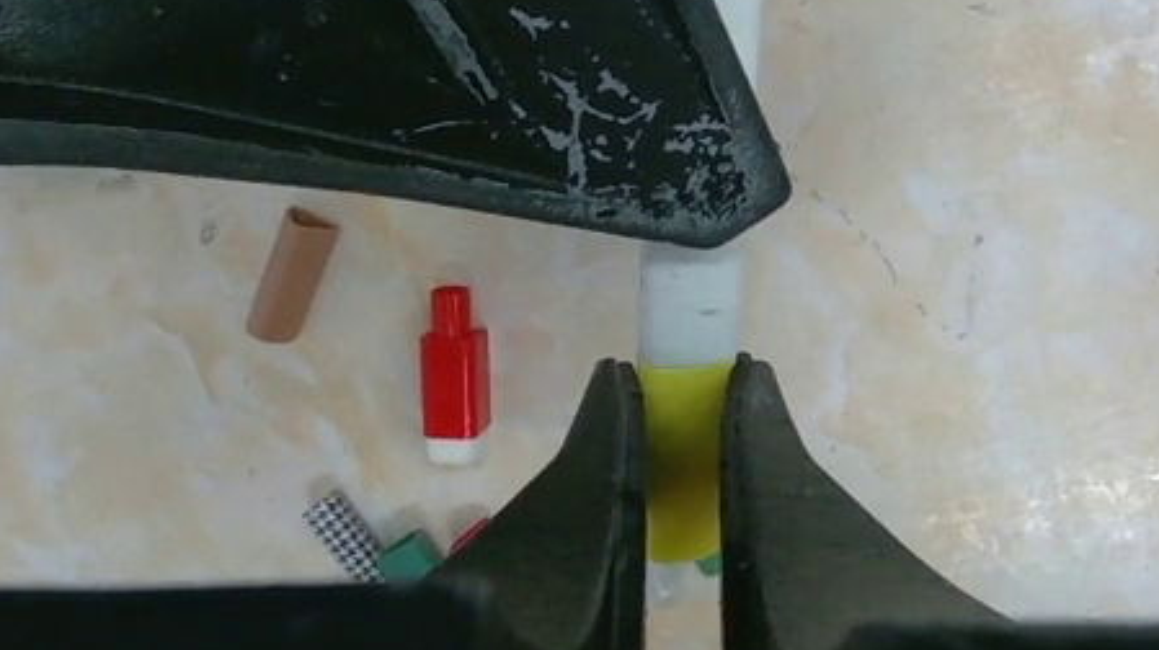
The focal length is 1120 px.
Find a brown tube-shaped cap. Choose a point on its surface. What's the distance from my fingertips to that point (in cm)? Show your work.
Where the fingertips would meet: at (691, 395), depth ≈ 14.9 cm
Brown tube-shaped cap: at (305, 238), depth ≈ 25.2 cm
Forward = object depth - fingertip depth = 25.2 - 14.9 = 10.3 cm
Right of the fingertips ≈ -8.7 cm
Down from the fingertips ≈ -2.2 cm
Distance = sqrt(forward^2 + right^2 + down^2) = sqrt(10.3^2 + (-8.7)^2 + (-2.2)^2) = 13.7 cm
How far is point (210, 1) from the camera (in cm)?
9.0
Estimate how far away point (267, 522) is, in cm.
27.5
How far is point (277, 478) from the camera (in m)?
0.27
